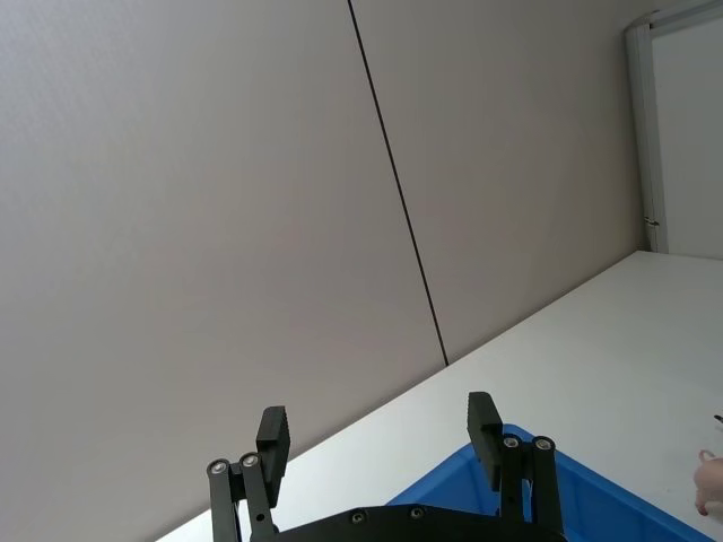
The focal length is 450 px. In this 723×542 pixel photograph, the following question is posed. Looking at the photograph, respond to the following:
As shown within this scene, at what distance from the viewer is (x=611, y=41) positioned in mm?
669

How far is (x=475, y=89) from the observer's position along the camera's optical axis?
0.574m

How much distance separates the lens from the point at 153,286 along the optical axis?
44.0 centimetres

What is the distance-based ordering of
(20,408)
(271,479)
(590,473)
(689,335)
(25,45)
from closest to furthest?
(271,479), (590,473), (25,45), (20,408), (689,335)

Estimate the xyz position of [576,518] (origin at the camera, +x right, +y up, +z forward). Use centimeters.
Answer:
(16.0, -19.0, 33.0)

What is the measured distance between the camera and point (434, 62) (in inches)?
21.34

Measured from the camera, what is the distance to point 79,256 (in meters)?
0.409

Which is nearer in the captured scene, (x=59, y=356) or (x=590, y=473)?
(x=590, y=473)

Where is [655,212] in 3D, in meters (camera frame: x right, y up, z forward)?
(0.476, 0.085, 0.719)

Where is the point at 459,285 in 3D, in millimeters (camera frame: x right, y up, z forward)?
(131, -28, 611)

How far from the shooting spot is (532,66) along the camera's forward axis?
61.0 cm

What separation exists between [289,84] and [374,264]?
0.226 m

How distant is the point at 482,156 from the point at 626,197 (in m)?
0.315

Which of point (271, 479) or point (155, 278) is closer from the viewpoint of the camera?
point (271, 479)

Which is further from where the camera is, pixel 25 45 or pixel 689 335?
pixel 689 335

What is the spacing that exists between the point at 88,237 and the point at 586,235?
26.89 inches

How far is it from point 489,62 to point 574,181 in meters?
0.232

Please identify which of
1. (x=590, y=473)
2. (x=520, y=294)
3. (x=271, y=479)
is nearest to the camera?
(x=271, y=479)

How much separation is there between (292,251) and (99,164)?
0.664 ft

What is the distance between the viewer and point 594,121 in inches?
26.76

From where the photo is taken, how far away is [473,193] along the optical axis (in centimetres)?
59.9

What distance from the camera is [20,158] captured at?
37.9 cm

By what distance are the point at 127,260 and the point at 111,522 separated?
0.272 meters
